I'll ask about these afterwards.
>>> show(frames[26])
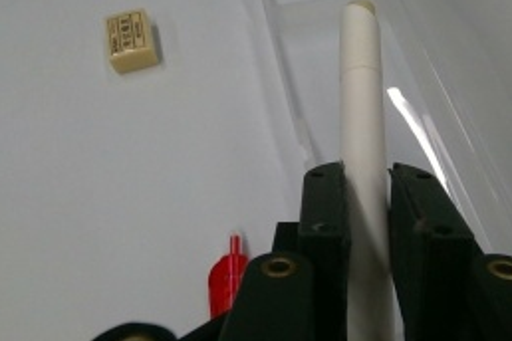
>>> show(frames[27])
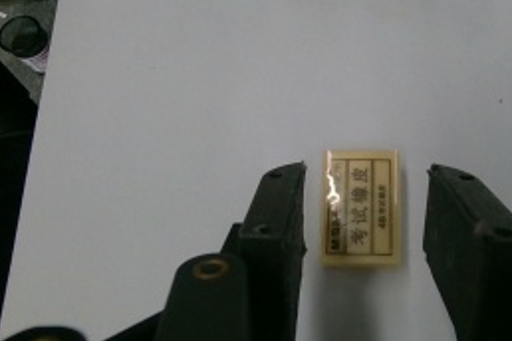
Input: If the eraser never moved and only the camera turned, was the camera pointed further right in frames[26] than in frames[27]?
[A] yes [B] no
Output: [A]
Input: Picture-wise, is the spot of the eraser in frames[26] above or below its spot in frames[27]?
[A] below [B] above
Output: [B]
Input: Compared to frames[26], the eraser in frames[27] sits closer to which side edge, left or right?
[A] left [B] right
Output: [B]
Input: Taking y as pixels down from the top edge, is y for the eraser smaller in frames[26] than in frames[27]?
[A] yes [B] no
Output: [A]
